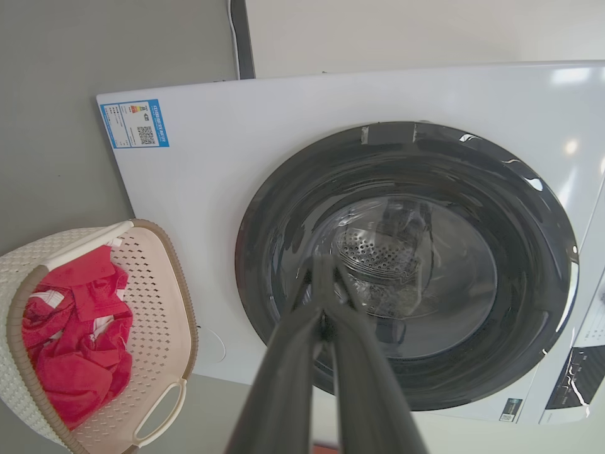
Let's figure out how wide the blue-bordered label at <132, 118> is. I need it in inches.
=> 2.5 inches
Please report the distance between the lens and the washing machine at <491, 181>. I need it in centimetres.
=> 36.4 centimetres
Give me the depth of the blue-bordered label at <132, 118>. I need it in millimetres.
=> 447 millimetres
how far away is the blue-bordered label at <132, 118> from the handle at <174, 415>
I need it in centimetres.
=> 44.2 centimetres
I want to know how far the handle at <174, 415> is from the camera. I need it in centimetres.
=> 45.5 centimetres
